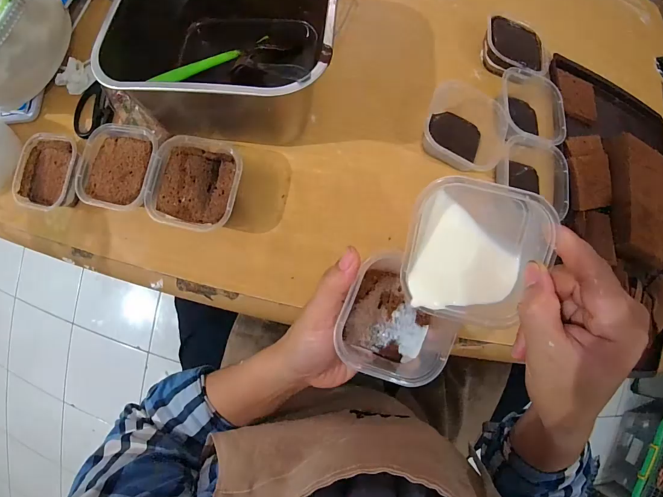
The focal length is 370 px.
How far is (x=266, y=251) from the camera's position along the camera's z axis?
331 millimetres

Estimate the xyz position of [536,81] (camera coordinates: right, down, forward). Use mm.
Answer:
(250, -191, 358)

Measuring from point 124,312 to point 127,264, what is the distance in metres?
0.826

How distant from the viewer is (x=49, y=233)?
0.311 metres

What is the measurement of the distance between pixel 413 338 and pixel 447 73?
0.917ft

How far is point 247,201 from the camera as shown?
0.336 m

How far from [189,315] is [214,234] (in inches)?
10.51

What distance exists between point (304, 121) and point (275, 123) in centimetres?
2.9

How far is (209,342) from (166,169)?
0.305 metres

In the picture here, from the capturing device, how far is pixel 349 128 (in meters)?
0.345

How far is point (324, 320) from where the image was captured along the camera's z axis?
236mm

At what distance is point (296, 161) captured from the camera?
0.341 meters

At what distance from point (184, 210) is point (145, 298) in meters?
0.862

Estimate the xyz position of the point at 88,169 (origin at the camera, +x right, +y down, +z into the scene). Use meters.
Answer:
(-0.222, -0.071, 0.283)

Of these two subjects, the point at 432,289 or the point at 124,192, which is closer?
the point at 432,289

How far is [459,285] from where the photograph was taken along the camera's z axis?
20.0 cm

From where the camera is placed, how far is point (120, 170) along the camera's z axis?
28.9cm

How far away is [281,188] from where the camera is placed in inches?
13.30

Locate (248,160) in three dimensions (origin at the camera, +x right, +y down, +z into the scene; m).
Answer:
(-0.078, -0.083, 0.339)
